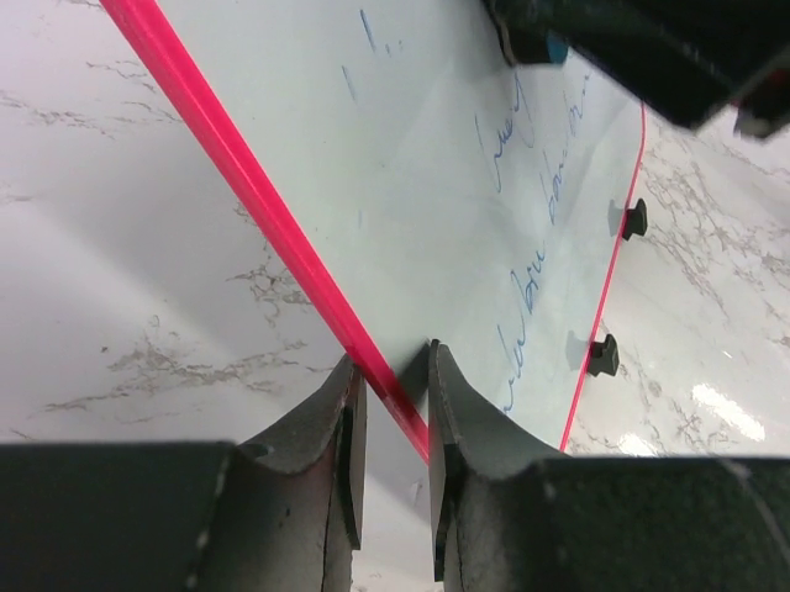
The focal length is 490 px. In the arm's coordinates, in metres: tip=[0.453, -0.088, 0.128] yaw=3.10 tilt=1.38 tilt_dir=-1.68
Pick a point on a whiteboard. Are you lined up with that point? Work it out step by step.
Whiteboard: pixel (440, 196)
Going straight down, the gripper lands at: (396, 358)
Offset right in the image ≈ 0.008 m
Offset up in the image ≈ 0.050 m
Image right, in the arm's axes = (cos(yaw), sin(yaw)) = (cos(3.10), sin(3.10)) = (-0.999, 0.042)
Image up, in the arm's axes = (-sin(yaw), cos(yaw)) = (-0.042, -0.999)
Move = offset right × image right + offset up × image up = 0.008 × (-0.999, 0.042) + 0.050 × (-0.042, -0.999) = (-0.010, -0.050) m
Goal = tip + move = (0.453, -0.088) + (-0.010, -0.050) = (0.443, -0.138) m
Length of the move = √((-0.010)² + (-0.050)²) = 0.051 m
Lined up (within 0.02 m)? 0.051 ≥ 0.02, so no
